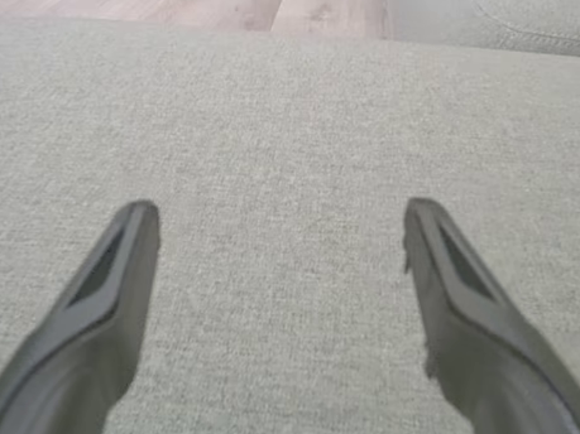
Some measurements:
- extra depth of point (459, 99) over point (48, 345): 0.255 metres.
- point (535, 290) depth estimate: 0.217 metres.
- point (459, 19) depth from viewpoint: 0.665 metres.
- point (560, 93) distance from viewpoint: 0.346 metres.
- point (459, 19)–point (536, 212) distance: 0.474 metres.
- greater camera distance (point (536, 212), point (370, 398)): Point (536, 212).
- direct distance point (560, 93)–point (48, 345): 0.334 metres.
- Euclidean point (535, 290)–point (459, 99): 0.148 metres.
